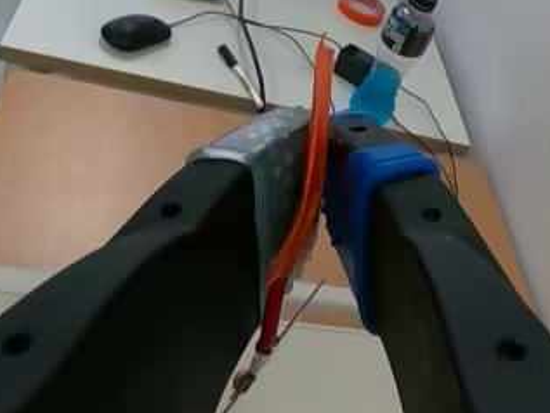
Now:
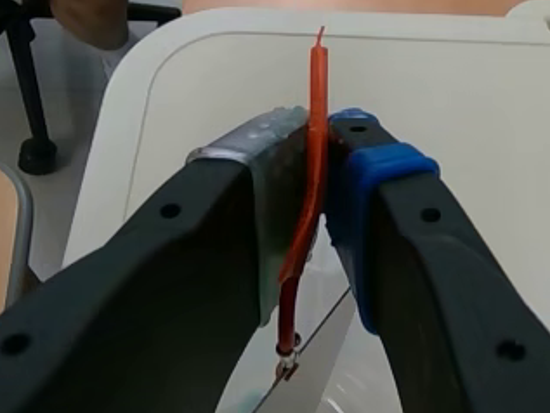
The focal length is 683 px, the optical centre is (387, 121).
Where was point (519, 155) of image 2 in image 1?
out of view
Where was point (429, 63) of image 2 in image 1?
hidden
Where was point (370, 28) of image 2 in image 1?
hidden
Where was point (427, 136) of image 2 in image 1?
hidden
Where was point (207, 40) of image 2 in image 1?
out of view
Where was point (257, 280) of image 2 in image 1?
on the gripper
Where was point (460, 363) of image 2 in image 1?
on the gripper
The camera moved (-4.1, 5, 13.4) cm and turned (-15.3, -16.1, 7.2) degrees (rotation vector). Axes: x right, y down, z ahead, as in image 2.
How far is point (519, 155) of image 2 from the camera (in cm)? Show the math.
Same point in image 1: out of view, so can't triangulate
Depth ≈ 31.2 cm
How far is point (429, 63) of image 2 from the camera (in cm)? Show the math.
Same point in image 1: hidden, so can't triangulate
Depth ≈ 33.5 cm
